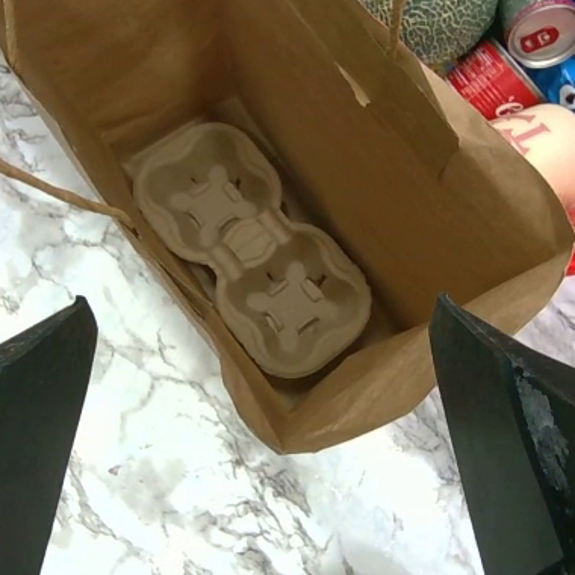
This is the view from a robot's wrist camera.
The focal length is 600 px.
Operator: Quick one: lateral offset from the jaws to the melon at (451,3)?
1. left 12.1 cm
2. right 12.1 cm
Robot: 2. right 12.1 cm
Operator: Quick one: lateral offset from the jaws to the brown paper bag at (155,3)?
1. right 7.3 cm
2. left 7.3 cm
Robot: 2. left 7.3 cm
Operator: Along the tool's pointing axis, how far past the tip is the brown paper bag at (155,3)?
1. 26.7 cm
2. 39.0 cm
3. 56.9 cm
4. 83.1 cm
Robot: 1. 26.7 cm
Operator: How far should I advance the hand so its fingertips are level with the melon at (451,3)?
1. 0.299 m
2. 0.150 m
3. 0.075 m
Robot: 1. 0.299 m
